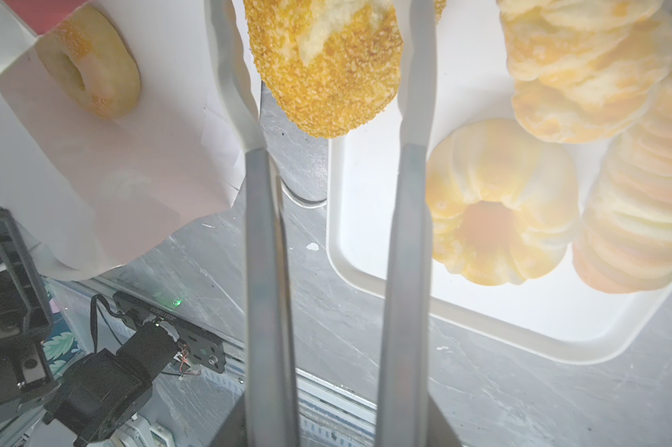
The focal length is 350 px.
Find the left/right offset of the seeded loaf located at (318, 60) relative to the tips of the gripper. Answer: left 0.005 m
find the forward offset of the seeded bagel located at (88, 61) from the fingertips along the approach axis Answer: 0.234 m
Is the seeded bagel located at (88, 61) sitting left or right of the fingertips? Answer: left
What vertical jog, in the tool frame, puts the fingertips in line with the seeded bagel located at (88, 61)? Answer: up 0.058 m
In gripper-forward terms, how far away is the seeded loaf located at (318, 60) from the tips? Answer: 0.112 m
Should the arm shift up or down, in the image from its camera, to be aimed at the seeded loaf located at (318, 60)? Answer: up
